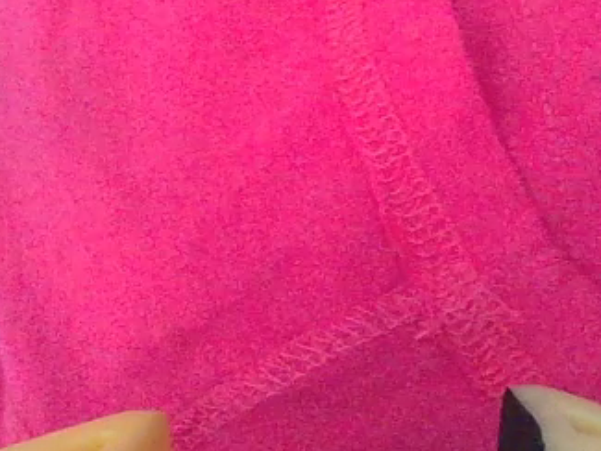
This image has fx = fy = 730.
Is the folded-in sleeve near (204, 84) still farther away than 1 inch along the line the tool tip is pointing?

yes

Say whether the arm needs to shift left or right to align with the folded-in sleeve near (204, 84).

left

